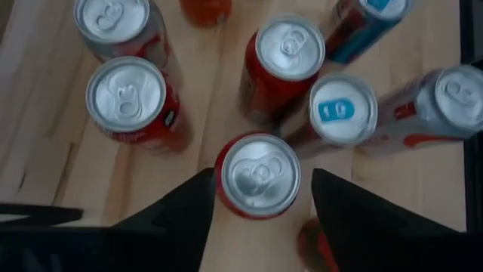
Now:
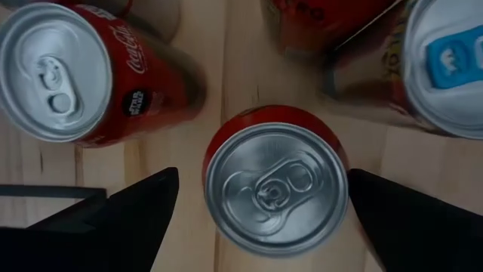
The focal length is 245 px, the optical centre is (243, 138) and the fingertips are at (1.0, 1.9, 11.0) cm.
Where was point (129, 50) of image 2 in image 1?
[172, 89]
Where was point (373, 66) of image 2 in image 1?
[300, 120]
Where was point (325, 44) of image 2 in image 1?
[276, 111]
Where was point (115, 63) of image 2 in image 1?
[166, 92]
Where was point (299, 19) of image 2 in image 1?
[264, 91]
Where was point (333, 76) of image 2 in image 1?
[280, 132]
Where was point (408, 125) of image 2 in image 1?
[323, 147]
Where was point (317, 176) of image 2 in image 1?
[284, 166]
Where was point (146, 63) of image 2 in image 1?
[178, 98]
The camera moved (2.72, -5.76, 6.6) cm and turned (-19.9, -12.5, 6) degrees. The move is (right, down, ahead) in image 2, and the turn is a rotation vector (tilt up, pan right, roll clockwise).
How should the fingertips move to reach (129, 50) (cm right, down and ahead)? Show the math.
Match in image 1: (172, 89)
Lens distortion: small
Corrected for the turn = (172, 89) rotated by (19.9, 12.5, -6) degrees = (212, 0)
Disparity in x = 212 - 129 = 83 px
Pixels from centre = 212 - 243 = -31 px
Depth = (focal length · move right - pixels from centre · move ahead) / disparity = (245 · 2.72 - (-31) · 6.6) / 83 = (666.4 - (-204.6)) / 83 = 871 / 83 = 10.5 cm
Right of the camera = (x - centre x) · depth / focal length = (129 - 243) · 10.5 / 245 = -4.9 cm
Down from the camera = (y - centre y) · depth / focal length = (50 - 138) · 10.5 / 245 = -3.8 cm
From the fingertips = (right, down, depth) - fingertips = (-4.9, -3.8, 10.5) - (1.0, 1.9, 11.0) = (-5.9, -5.7, -0.5) cm
If I closed now, would that point be between the fingertips? no
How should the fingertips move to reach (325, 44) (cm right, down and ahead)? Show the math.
Match in image 1: (276, 111)
Lens distortion: small
Corrected for the turn = (276, 111) rotated by (19.9, 12.5, -6) degrees = (332, 5)
Disparity in y = 5 - 44 = -39 px
Pixels from centre = 5 - 138 = -133 px
Depth = (focal length · move down - pixels from centre · move ahead) / disparity = (245 · (-5.76) - (-133) · 6.6) / (-39) = (-1411.2 - (-877.8)) / (-39) = -533.4 / (-39) = 13.7 cm
Right of the camera = (x - centre x) · depth / focal length = (325 - 243) · 13.7 / 245 = 4.6 cm
Down from the camera = (y - centre y) · depth / focal length = (44 - 138) · 13.7 / 245 = -5.3 cm
From the fingertips = (right, down, depth) - fingertips = (4.6, -5.3, 13.7) - (1.0, 1.9, 11.0) = (3.6, -7.2, 2.7) cm
If I closed now, would that point be between the fingertips? no
